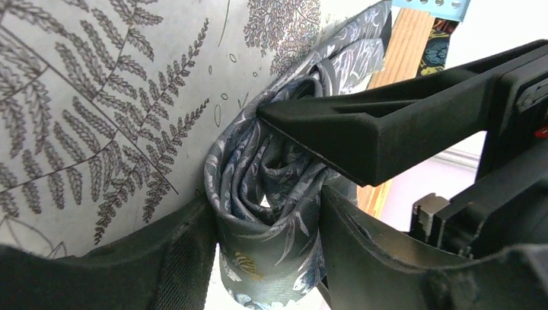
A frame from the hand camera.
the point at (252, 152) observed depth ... 6 inches
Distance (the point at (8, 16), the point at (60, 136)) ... 1 inch
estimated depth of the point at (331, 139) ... 4 inches
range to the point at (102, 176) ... 4 inches
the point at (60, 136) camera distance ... 3 inches
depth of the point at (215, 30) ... 5 inches
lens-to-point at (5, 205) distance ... 3 inches
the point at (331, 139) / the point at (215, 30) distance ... 2 inches
